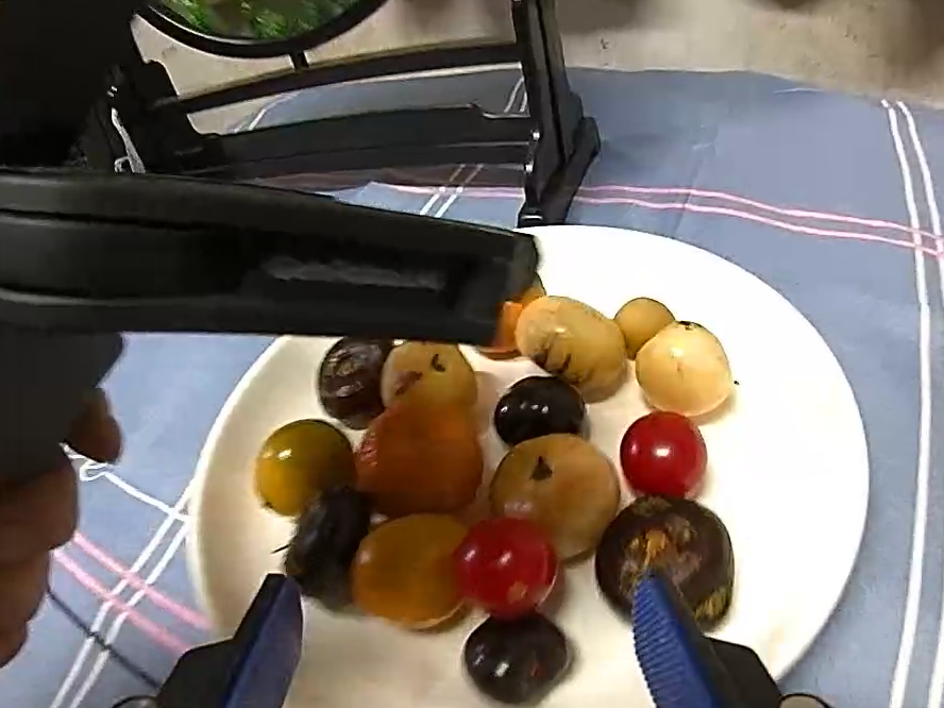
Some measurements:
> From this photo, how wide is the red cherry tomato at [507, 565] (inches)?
1.2 inches
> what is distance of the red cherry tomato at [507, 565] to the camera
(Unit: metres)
0.182 metres
